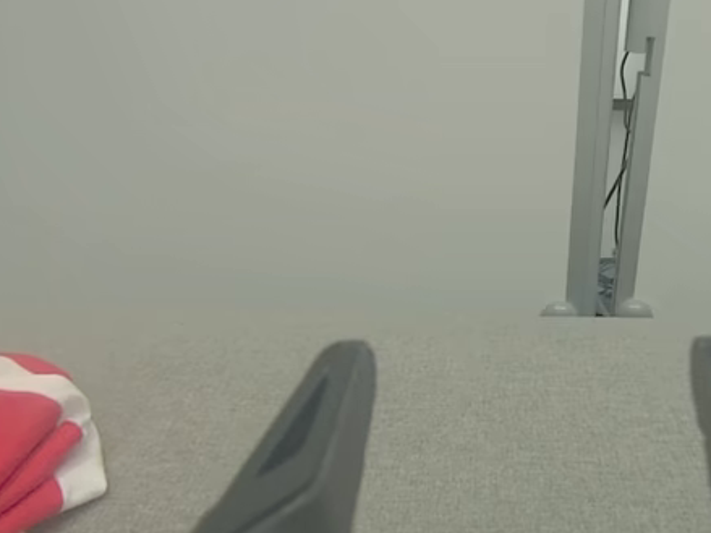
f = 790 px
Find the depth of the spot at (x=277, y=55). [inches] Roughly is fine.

29 in

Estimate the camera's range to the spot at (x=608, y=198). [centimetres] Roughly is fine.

75 cm

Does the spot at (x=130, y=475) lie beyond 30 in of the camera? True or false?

false

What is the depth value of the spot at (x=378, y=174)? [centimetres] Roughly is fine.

77 cm

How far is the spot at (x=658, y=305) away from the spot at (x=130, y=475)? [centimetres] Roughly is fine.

58 cm

